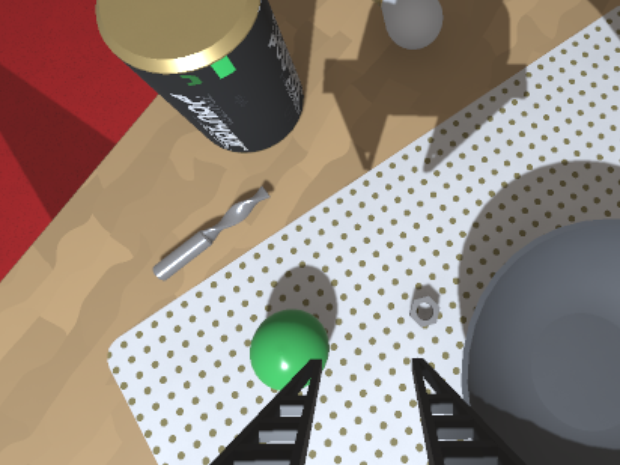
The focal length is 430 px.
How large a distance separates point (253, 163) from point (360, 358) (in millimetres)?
142

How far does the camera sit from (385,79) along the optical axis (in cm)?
28.5

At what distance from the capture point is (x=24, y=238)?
1394 mm

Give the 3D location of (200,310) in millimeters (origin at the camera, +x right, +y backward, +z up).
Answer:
(-64, -282, -47)

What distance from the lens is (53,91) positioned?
146.5 centimetres

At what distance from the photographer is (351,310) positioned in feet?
0.870

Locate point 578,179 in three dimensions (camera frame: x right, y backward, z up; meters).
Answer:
(0.173, -0.251, 0.033)

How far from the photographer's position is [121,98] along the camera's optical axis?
142.1cm

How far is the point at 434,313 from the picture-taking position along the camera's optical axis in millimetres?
248

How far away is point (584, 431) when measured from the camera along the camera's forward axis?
0.227m

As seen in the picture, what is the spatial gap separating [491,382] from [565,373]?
0.047m

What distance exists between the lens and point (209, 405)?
272 mm

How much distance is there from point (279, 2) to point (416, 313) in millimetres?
240
